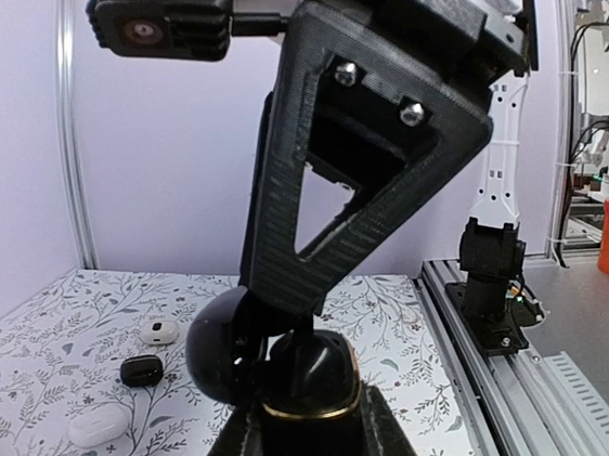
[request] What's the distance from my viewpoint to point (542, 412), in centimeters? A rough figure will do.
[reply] 30 cm
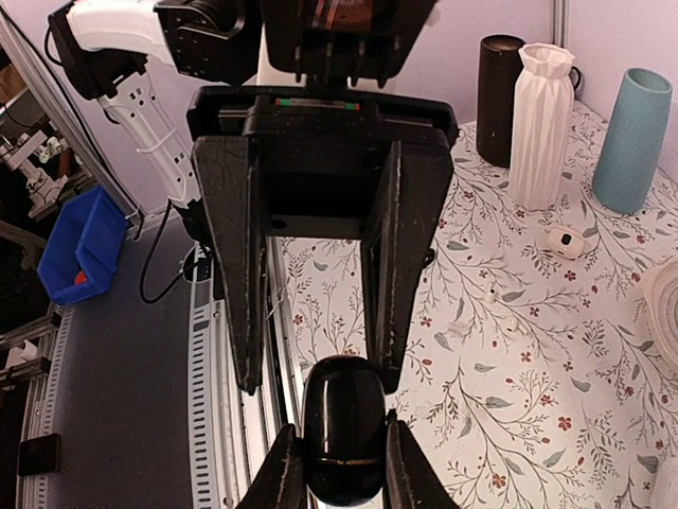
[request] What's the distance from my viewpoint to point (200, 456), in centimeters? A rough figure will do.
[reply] 39 cm
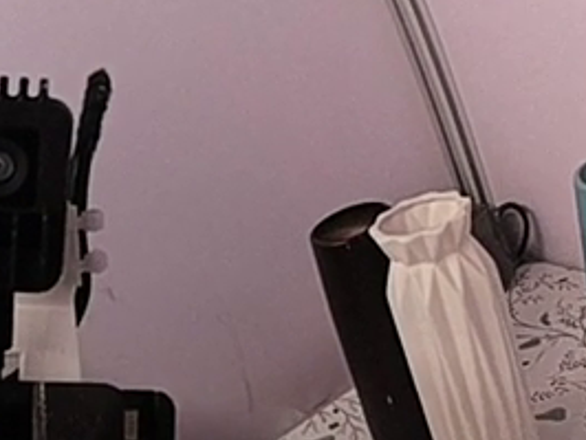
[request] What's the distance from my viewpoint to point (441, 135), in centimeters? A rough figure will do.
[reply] 89 cm
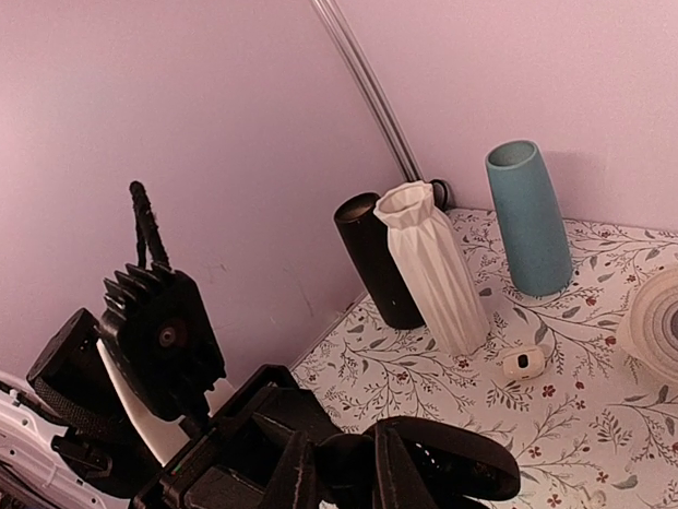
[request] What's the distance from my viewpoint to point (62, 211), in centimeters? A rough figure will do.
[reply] 45 cm
